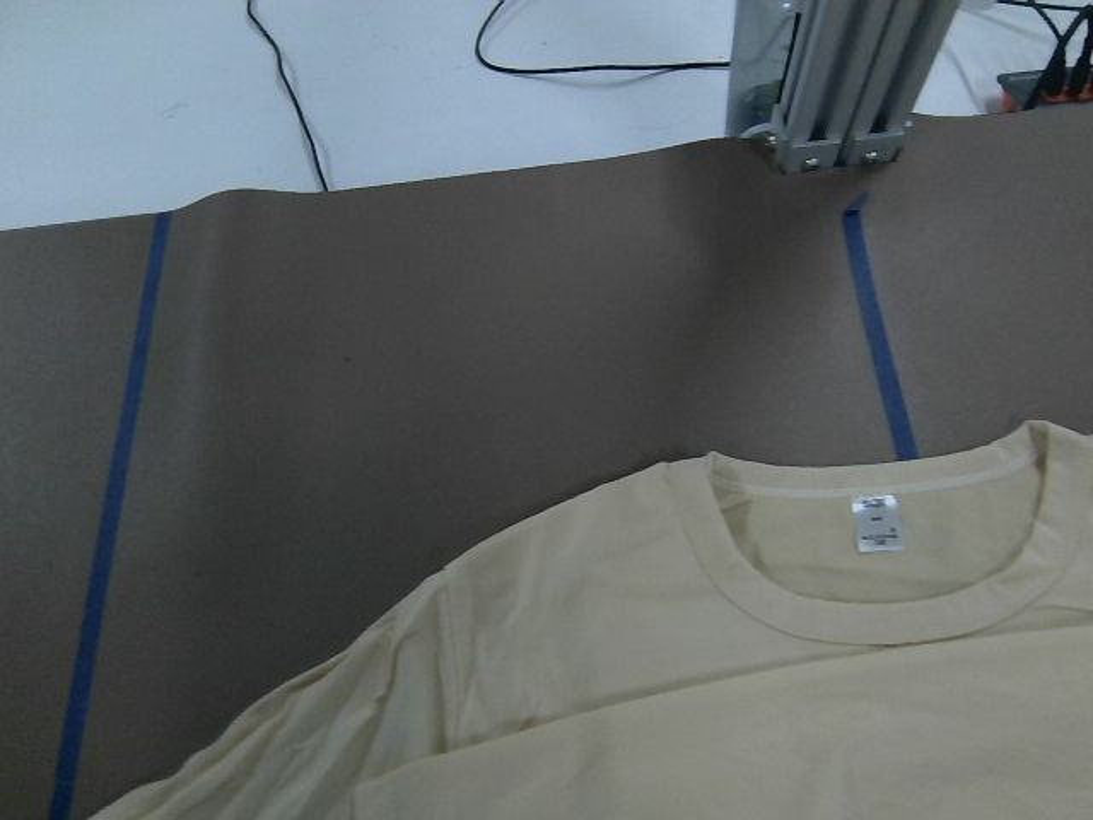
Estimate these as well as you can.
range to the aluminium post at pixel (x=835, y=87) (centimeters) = 39.0
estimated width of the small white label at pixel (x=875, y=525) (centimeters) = 2.0
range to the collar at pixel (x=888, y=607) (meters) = 0.350
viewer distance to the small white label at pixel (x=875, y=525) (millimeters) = 364
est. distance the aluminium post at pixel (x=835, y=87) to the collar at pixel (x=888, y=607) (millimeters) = 250
